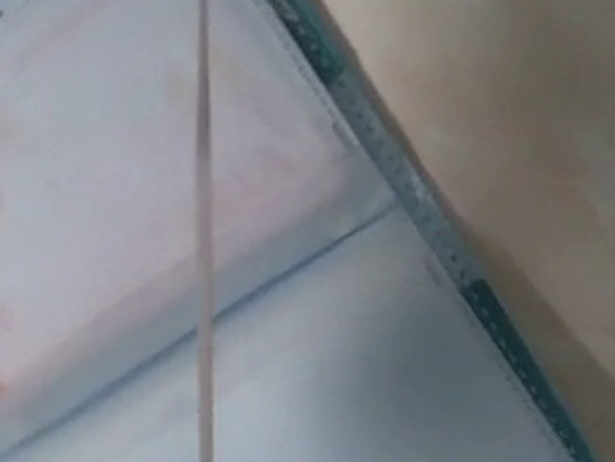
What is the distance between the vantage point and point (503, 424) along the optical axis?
0.514 ft

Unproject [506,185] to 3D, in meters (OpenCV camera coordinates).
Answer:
(0.034, -0.008, 0.166)

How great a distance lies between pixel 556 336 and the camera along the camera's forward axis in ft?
0.561

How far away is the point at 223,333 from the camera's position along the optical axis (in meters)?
0.164

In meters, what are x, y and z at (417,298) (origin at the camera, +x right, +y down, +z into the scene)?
(0.018, 0.011, 0.158)

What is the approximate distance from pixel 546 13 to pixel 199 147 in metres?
0.061

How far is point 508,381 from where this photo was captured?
0.515 ft

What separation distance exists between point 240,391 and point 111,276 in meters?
0.030

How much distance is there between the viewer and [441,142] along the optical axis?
0.165 m

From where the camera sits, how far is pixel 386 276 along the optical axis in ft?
0.521

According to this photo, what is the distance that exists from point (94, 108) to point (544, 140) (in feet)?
0.249

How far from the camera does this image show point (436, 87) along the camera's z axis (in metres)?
0.164

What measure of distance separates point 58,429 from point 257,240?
0.168 ft

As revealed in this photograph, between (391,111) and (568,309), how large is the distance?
4.7 centimetres

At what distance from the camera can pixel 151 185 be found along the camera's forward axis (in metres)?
0.160

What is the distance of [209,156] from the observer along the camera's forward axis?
0.519 ft

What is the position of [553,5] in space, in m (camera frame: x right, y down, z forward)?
(0.040, -0.036, 0.160)

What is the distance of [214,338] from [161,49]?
0.164 ft
